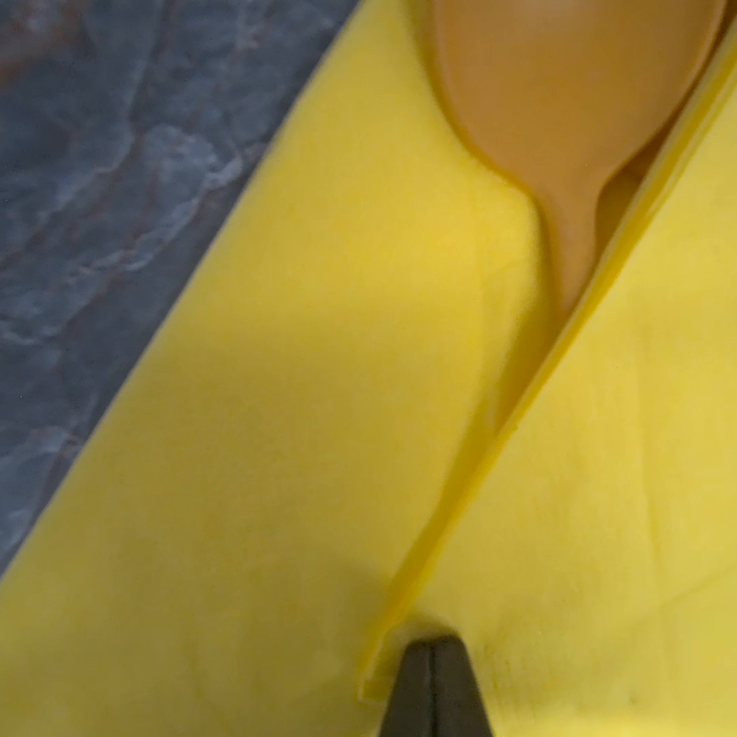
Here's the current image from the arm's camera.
please estimate depth for the napkin located at (255, 464)
Round it. Reply in plain English.
I'd estimate 8 centimeters.
What depth would a depth sensor at the camera report for the orange spoon located at (564, 92)? Round it. Reply in plain English.
Its depth is about 7 centimeters.
Which way is the napkin located at (255, 464), left or right of the gripper jaws? Reply in plain English.
From what I can see, left.
Say whether I should move up or down, in my camera's view, to point at the napkin located at (255, 464). Reply in plain English.
Move the hand up.
Lateral offset direction of the orange spoon located at (564, 92) relative to the TCP: left or right? Reply in plain English.
The orange spoon located at (564, 92)? right.
